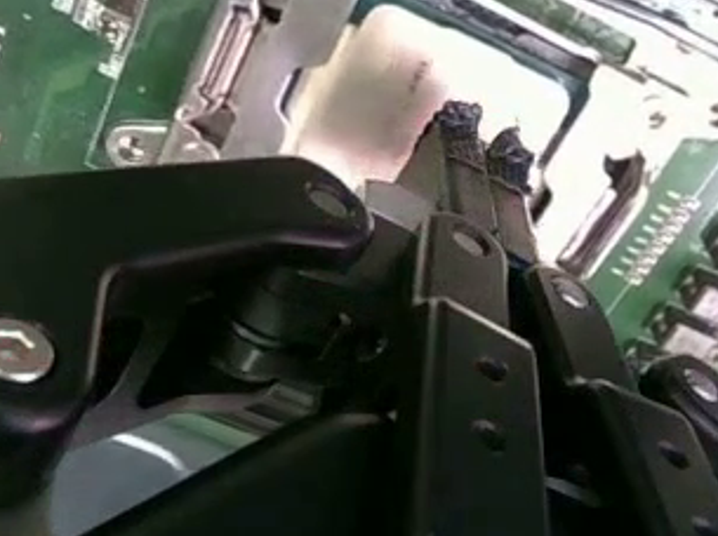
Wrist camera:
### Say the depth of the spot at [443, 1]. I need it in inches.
That's 6.1 inches.

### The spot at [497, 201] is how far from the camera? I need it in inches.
Somewhere near 5.9 inches.

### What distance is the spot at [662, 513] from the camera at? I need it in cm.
8.3 centimetres, roughly.

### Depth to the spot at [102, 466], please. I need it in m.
That's 0.200 metres.

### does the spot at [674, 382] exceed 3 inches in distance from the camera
Yes

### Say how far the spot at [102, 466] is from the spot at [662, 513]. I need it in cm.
14.4 centimetres

